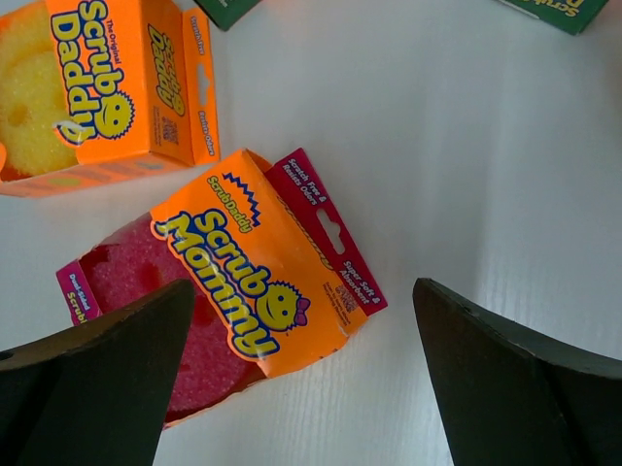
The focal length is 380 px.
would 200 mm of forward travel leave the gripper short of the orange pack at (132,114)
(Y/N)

N

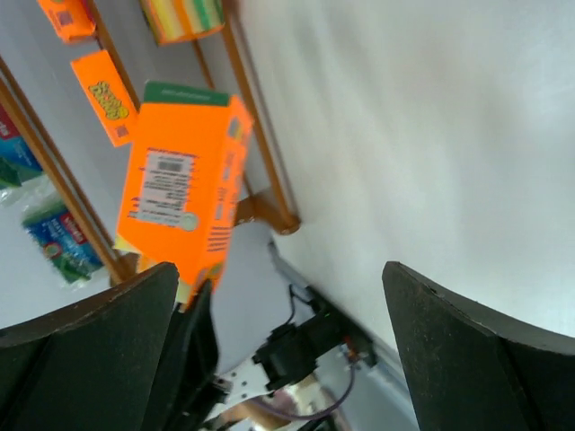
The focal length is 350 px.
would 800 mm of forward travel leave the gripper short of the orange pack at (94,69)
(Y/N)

N

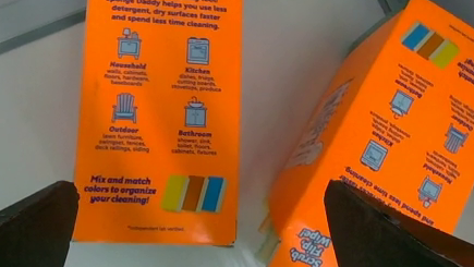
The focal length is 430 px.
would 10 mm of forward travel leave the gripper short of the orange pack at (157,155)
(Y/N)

Y

